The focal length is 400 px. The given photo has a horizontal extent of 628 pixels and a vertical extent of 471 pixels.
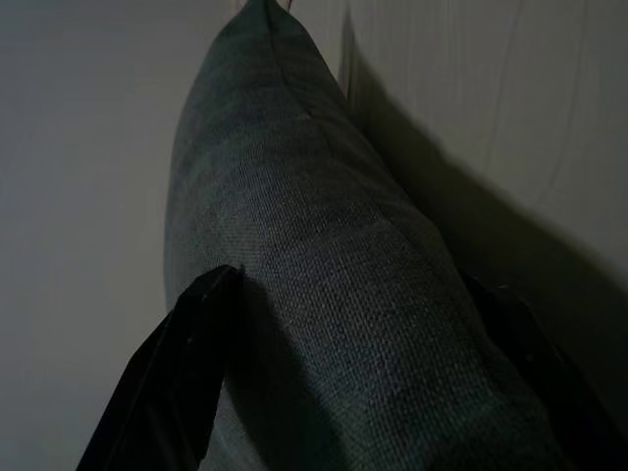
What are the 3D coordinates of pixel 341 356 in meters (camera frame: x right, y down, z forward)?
(0.004, 0.021, 0.069)

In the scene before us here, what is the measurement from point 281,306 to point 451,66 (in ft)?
0.311

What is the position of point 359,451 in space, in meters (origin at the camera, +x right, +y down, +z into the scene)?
(0.007, 0.035, 0.063)

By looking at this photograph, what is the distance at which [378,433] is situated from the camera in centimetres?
6.1

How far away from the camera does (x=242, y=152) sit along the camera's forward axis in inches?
4.76

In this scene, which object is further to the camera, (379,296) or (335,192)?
(335,192)

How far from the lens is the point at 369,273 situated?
0.075m

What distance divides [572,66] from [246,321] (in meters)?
0.093

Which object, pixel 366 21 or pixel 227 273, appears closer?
pixel 227 273

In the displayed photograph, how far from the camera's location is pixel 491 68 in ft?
0.361

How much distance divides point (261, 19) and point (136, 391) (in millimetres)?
194

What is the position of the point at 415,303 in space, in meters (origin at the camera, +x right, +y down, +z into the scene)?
(0.017, 0.012, 0.070)

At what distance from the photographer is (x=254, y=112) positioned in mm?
136

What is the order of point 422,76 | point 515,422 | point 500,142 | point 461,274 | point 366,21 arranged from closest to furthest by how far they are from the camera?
point 515,422 → point 461,274 → point 500,142 → point 422,76 → point 366,21

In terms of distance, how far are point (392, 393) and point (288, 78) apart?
0.132 metres

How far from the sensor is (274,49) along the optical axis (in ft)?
0.585

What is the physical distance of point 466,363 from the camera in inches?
2.50

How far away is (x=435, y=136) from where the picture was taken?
0.135 metres

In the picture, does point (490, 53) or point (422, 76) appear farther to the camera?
point (422, 76)

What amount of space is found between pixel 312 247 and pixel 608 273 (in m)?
0.064

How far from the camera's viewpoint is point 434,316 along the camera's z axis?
6.9 centimetres

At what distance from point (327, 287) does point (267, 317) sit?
0.018 meters

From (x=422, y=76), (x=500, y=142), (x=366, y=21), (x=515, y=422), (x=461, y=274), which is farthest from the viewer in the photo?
(x=366, y=21)
